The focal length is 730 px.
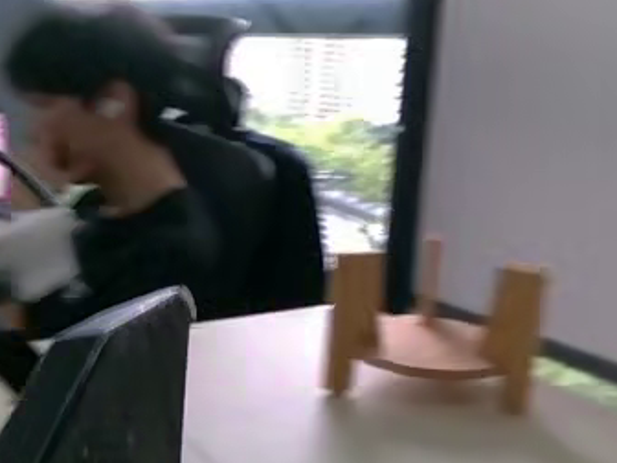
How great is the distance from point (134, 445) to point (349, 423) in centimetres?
52.7

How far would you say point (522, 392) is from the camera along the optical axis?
647 mm

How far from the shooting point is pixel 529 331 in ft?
2.085

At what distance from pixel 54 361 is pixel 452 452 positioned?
1.723 ft

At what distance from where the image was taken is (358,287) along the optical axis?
2.123 ft

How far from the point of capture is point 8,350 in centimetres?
27.7

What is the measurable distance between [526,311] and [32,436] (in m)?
0.617

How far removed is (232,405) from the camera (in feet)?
1.934

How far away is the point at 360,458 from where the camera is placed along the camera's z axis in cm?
53.3

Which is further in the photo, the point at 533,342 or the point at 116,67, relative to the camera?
the point at 116,67

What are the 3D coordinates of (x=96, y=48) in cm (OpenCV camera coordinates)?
(-26.2, -22.7, 92.8)

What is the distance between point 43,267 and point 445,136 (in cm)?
71.5

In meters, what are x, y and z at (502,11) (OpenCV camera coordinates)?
(0.235, -0.265, 0.874)

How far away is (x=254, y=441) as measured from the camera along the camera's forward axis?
21.10 inches

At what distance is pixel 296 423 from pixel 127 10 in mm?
638

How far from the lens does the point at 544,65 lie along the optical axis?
83.7cm

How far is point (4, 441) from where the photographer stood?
6.7 centimetres

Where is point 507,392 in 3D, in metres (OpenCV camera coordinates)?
(0.184, 0.149, 0.653)

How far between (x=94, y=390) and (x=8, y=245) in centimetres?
22.5
